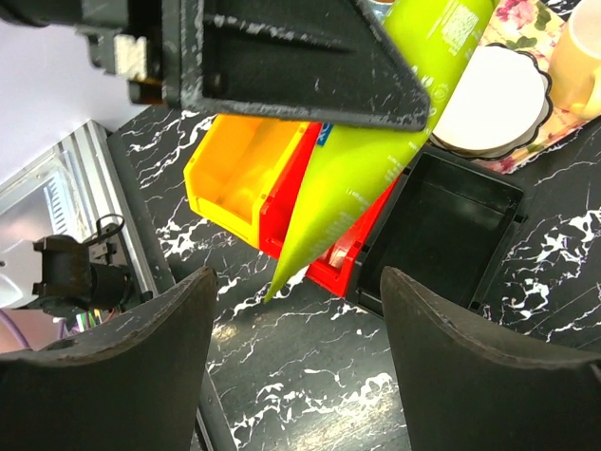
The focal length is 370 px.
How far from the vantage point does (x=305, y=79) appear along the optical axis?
0.12m

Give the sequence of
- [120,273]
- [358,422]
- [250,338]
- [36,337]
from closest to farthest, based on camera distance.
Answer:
[358,422] < [250,338] < [120,273] < [36,337]

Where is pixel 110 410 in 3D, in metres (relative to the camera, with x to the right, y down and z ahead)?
(-0.033, 0.033, 0.065)

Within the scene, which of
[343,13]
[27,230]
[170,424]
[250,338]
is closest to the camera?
[170,424]

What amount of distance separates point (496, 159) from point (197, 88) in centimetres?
36.5

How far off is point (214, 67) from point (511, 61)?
37.9 cm

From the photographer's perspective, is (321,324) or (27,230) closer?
(321,324)

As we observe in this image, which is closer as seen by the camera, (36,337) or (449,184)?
(449,184)

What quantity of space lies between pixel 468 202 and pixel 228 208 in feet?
1.01

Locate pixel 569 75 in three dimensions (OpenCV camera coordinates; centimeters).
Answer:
(26.5, -14.8, 36.1)

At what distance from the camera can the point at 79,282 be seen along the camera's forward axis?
431 millimetres

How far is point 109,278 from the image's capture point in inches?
19.39

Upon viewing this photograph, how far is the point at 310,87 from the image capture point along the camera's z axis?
4.68 inches

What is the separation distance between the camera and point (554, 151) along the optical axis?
413 mm

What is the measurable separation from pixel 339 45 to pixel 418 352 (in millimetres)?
94

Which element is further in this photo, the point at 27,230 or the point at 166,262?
the point at 27,230

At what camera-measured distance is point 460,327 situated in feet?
0.28

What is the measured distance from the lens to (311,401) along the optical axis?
0.42 meters

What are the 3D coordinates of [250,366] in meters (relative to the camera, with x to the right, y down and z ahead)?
(-0.062, 0.175, 0.458)

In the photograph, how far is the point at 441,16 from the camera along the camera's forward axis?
0.392 feet

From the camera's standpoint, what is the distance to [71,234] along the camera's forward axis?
1.958 feet

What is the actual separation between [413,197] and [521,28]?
25.4cm

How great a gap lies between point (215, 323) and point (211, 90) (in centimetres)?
42.3
